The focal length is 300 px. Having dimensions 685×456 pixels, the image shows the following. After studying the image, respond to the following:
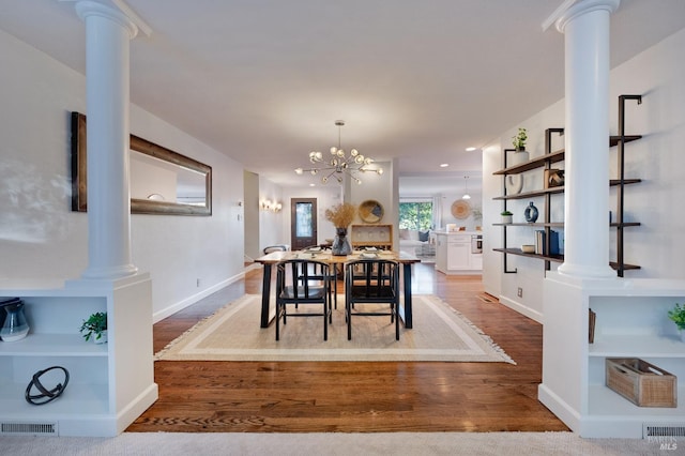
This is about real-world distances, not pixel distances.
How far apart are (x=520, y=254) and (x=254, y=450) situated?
3145 mm

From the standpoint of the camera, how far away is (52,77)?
2.26 meters

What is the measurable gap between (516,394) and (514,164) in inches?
112

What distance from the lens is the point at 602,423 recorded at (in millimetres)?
1583

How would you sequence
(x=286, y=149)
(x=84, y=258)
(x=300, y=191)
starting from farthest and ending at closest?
(x=300, y=191)
(x=286, y=149)
(x=84, y=258)

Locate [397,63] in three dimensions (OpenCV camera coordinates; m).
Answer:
(0.42, -1.25, 2.27)

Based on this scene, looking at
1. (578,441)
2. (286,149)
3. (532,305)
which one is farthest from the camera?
(286,149)

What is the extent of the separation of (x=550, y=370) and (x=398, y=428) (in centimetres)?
101

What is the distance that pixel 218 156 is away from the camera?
16.9 feet

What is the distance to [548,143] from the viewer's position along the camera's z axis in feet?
9.67

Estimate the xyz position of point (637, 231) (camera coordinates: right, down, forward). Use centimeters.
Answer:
(222, 3, 225)

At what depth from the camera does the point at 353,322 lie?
11.0ft

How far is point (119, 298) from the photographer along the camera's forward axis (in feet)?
5.39

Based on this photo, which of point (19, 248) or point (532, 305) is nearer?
point (19, 248)

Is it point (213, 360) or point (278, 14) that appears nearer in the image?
point (278, 14)

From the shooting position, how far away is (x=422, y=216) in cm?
1309

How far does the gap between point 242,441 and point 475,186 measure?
11.1 m

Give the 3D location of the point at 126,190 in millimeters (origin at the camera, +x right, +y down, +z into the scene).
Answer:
(-1284, -226, 1784)

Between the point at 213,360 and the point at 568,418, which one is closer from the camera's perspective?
the point at 568,418

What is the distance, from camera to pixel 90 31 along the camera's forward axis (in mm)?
1674

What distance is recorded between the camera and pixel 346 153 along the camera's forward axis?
5156 millimetres

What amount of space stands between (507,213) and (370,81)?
2.44 metres

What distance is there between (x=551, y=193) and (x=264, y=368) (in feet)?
10.3
